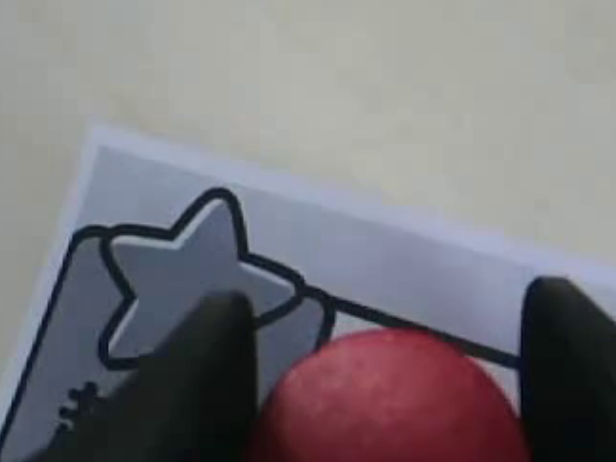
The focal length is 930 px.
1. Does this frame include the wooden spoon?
nope
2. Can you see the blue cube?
nope
3. Tell me which of pixel 215,459 and the star square located at 170,289 sits nearer to the lens.
pixel 215,459
